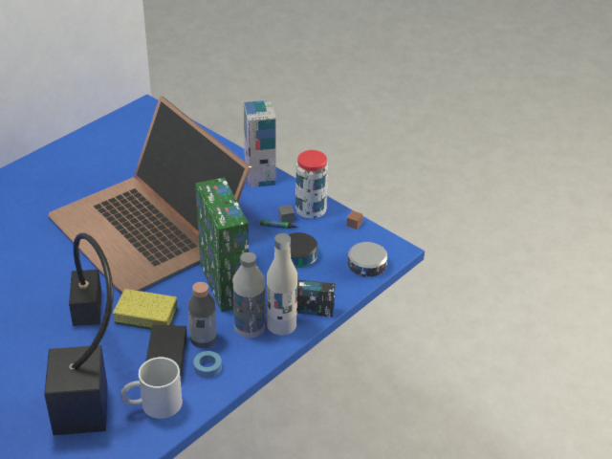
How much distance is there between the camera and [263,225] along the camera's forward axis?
2311 millimetres

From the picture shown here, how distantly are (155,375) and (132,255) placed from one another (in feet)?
1.265

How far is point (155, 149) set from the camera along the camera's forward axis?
2.368 metres

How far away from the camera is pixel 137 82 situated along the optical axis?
2688 mm

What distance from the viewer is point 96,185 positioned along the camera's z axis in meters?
2.419

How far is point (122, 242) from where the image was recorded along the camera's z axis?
7.363 feet

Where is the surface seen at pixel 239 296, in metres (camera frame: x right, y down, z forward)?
(-0.130, 0.132, 1.979)

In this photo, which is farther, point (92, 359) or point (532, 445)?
point (532, 445)

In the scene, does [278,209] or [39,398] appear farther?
[278,209]

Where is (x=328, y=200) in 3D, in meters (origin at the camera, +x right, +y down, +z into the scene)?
(0.053, -0.069, 2.396)

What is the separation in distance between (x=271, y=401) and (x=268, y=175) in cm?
87.8

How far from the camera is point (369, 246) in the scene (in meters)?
2.218

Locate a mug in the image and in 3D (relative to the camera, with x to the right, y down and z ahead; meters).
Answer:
(157, 397), at (-0.270, 0.305, 1.842)

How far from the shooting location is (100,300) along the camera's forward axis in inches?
82.91

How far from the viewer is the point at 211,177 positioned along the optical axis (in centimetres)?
223.0

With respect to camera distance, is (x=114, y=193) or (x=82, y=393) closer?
(x=82, y=393)

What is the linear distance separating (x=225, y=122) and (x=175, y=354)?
2286 mm

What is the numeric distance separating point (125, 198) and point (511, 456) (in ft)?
4.380
